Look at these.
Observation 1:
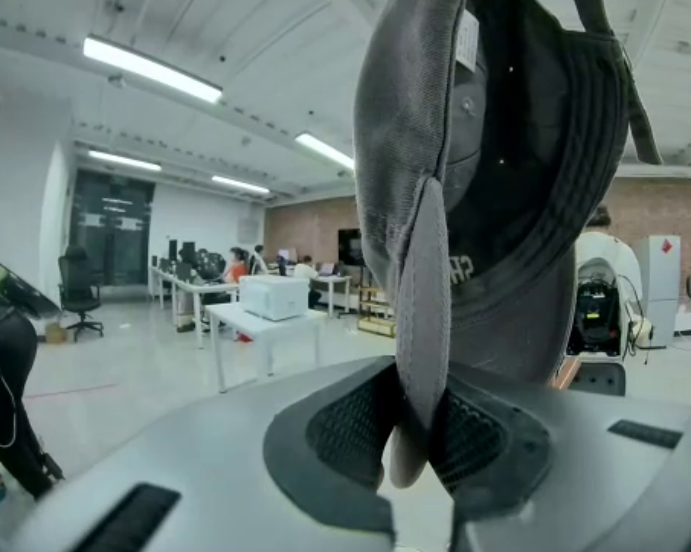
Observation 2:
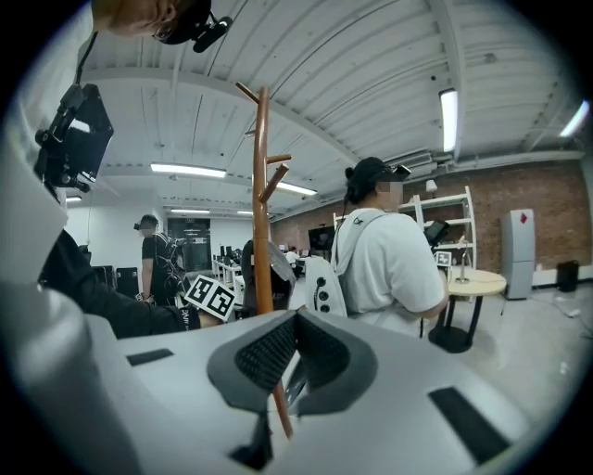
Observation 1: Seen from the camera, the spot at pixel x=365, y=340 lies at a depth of 3.14 metres.
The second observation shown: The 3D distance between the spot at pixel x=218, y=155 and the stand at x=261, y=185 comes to 2.57 metres.
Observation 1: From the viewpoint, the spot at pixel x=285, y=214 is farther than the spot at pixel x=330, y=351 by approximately 2.55 metres.
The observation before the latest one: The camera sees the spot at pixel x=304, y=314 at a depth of 1.68 metres.
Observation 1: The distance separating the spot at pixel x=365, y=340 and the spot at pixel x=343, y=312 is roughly 1.53 metres.
